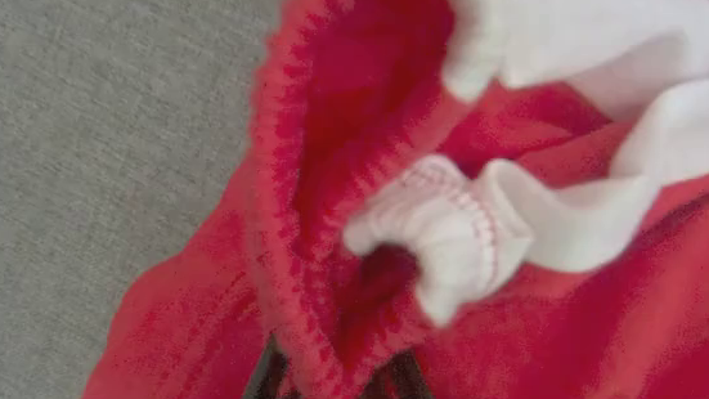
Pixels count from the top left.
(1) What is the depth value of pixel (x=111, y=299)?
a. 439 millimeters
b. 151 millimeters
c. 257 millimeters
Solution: b.
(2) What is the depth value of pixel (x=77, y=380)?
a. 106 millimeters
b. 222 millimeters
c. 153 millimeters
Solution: c.
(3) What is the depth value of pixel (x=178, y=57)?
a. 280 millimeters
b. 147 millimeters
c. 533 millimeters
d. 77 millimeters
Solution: b.
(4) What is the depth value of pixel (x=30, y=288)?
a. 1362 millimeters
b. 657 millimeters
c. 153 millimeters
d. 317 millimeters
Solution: c.
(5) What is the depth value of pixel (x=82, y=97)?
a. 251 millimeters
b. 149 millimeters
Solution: b.
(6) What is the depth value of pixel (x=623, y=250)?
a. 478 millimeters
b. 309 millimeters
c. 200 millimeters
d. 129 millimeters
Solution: d.
